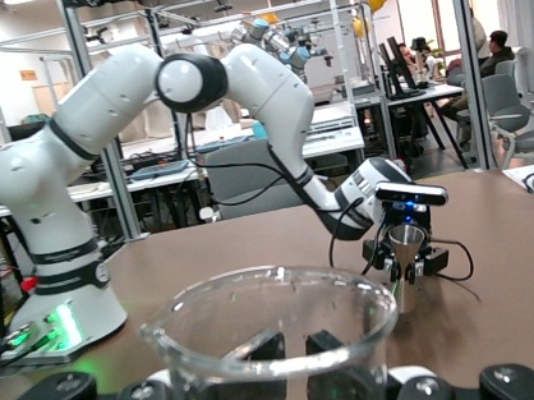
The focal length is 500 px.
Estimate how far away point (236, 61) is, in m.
0.920
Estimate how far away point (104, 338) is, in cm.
94.1
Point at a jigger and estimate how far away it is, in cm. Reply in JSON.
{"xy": [406, 237], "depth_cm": 78.7}
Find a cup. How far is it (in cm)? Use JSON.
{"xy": [300, 371], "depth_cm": 9.5}
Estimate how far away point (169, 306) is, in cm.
12.0
